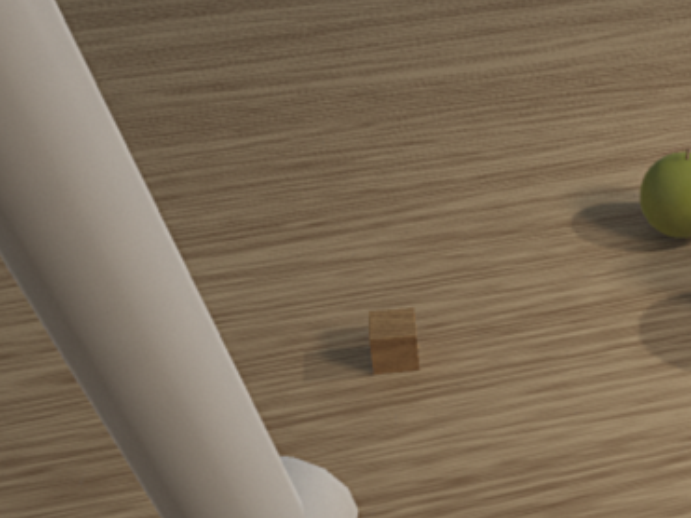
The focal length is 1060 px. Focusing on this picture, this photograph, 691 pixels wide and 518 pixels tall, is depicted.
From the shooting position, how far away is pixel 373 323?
77.9 centimetres

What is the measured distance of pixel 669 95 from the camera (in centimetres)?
110.6

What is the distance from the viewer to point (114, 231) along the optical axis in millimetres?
323

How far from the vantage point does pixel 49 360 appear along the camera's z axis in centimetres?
84.2

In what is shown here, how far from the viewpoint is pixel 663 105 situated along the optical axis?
1090 mm

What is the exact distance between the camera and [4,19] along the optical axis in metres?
0.292

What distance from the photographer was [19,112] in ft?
0.983
